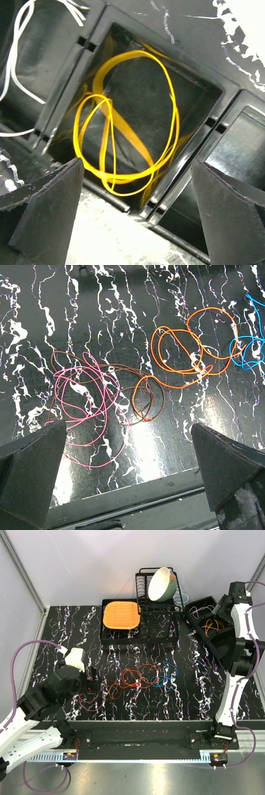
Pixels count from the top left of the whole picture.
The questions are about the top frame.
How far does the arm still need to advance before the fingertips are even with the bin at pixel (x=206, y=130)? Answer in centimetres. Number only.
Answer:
3.3
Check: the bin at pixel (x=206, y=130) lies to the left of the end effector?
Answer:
no
